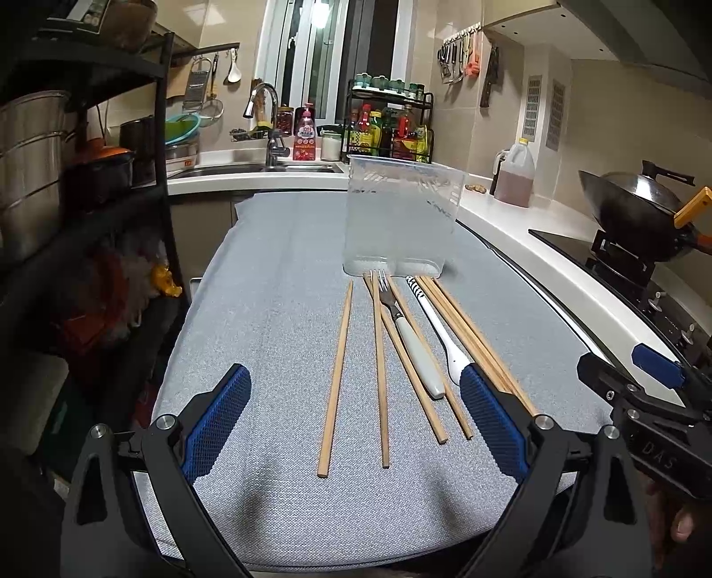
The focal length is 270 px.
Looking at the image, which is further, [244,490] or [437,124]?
[437,124]

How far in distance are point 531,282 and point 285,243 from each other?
41.3 cm

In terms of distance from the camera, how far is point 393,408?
0.628ft

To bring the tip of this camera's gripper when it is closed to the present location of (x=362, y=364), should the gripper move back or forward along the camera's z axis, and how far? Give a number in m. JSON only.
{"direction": "forward", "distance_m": 0.098}

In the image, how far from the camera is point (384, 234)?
1.107 feet

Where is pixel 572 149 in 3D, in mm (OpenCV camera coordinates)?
(823, -535, 693)

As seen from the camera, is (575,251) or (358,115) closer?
(575,251)

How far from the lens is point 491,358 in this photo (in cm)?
23.9

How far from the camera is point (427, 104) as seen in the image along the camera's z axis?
105.5 cm

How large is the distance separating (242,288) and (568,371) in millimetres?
391

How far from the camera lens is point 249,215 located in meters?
0.547

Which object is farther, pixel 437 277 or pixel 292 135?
pixel 292 135

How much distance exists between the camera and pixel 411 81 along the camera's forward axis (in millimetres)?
1071

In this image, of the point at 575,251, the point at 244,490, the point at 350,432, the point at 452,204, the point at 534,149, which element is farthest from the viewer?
the point at 534,149

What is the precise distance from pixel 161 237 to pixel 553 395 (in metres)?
0.982

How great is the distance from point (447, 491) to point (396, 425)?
6.3cm

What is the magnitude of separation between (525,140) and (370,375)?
0.954 meters

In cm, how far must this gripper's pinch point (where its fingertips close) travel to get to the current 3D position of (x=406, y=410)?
9.1

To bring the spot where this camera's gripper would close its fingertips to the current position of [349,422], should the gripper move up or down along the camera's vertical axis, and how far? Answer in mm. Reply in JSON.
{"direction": "down", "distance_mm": 60}

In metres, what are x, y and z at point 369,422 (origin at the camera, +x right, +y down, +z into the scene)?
(0.009, 0.095, 0.179)

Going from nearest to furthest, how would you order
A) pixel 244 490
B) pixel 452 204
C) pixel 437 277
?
pixel 244 490 → pixel 452 204 → pixel 437 277

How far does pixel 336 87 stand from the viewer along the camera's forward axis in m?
1.112

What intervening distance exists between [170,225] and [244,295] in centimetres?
64.8

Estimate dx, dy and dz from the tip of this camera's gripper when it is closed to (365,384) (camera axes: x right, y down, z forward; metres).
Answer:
(0.007, 0.042, 0.078)

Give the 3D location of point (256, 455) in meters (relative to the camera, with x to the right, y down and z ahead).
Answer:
(-0.064, 0.107, 0.143)

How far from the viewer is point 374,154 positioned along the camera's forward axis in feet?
3.764

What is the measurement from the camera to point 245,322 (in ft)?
0.840
